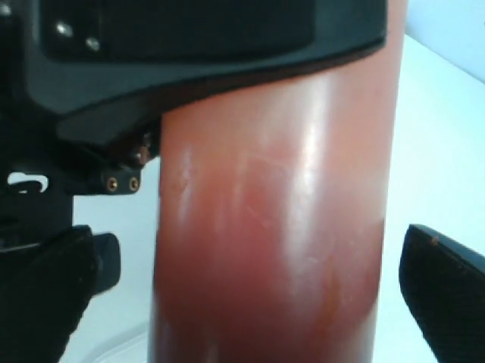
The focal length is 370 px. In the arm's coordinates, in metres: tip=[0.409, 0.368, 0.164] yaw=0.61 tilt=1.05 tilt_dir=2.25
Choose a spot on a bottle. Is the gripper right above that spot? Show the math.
Bottle: pixel (273, 228)
Going straight down, the gripper lands at: (247, 270)
Gap right in the image ≈ 0.010 m
Gap up in the image ≈ -0.005 m (as if seen from straight overhead; perspective puts the point's pixel above the landing spot)
Image right, in the arm's axes = (cos(yaw), sin(yaw)) = (cos(0.61), sin(0.61)) = (0.820, 0.573)
Image up, in the arm's axes = (-sin(yaw), cos(yaw)) = (-0.573, 0.820)
Move = gap right × image right + gap up × image up = 0.010 × (0.820, 0.573) + (-0.005) × (-0.573, 0.820) = (0.011, 0.002) m
New position = tip + move = (0.409, 0.368) + (0.011, 0.002) = (0.420, 0.370) m
Length of the move = √(0.011² + 0.002²) = 0.011 m
Lined up (within 0.02 m)? 0.011 < 0.02, so yes
